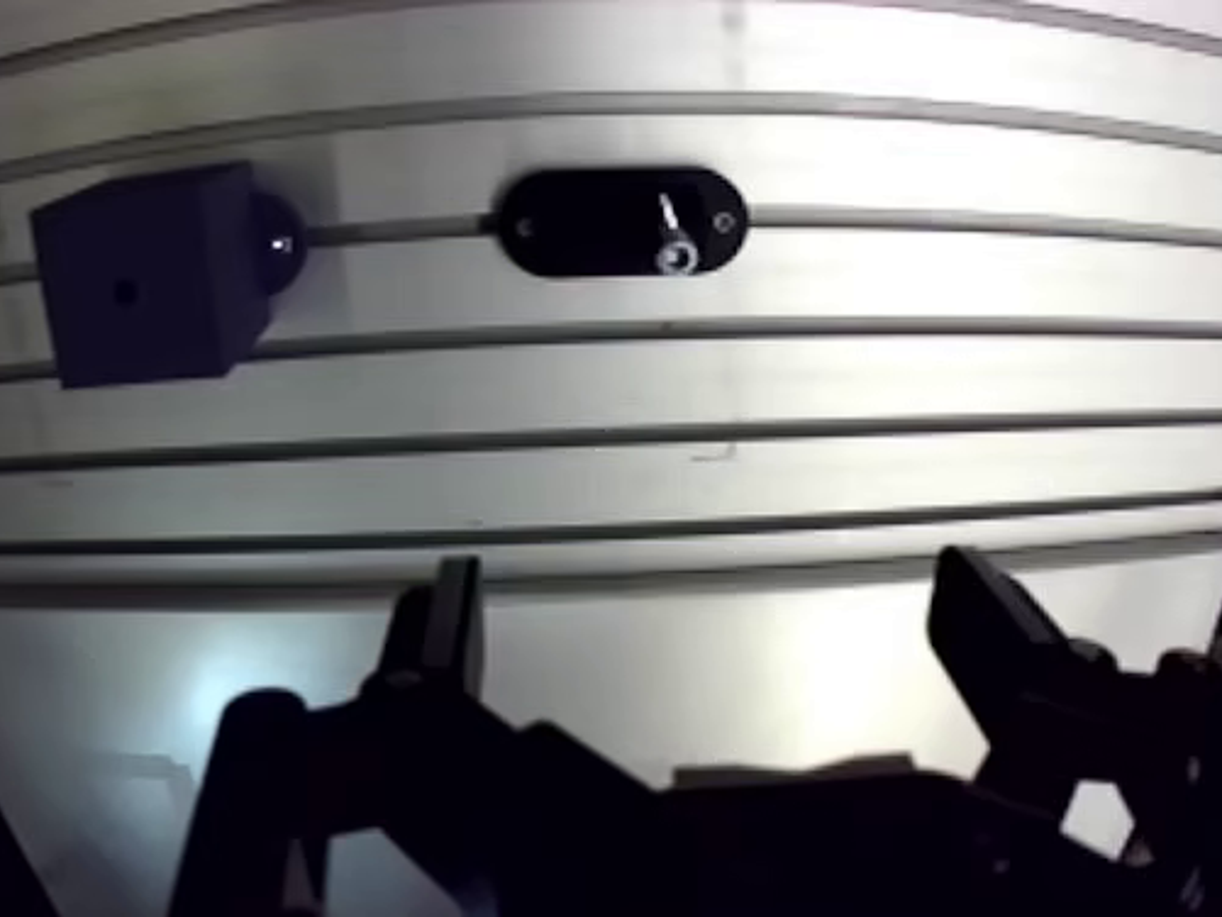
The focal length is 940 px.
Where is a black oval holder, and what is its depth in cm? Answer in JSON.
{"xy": [618, 223], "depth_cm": 37.3}
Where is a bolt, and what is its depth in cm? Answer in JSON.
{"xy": [671, 240], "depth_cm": 34.3}
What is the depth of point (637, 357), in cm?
41.4
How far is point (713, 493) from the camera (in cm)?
44.2
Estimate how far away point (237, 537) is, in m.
0.456
